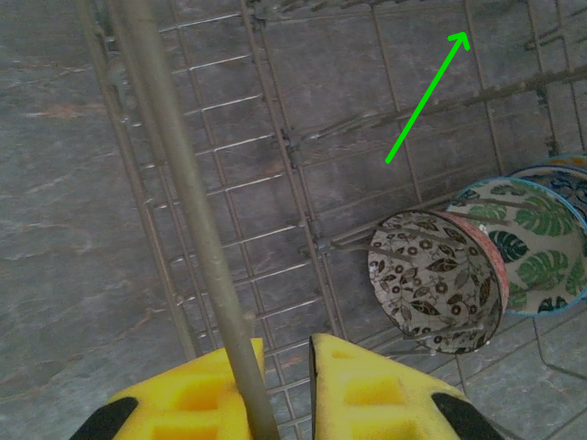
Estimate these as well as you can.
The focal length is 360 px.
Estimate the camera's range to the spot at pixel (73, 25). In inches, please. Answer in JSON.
{"result_in": 10.5}
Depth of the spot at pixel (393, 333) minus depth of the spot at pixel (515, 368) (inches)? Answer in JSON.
{"result_in": -2.2}
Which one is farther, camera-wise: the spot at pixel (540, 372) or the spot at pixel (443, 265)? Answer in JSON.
{"result": "spot at pixel (540, 372)"}
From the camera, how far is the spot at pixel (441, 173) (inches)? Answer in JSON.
{"result_in": 15.1}
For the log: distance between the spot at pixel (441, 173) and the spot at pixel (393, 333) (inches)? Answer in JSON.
{"result_in": 6.8}
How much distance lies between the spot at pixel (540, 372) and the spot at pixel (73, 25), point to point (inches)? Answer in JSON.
{"result_in": 23.2}
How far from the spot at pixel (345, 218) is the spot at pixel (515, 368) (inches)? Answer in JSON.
{"result_in": 11.0}
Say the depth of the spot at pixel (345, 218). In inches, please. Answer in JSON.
{"result_in": 13.4}
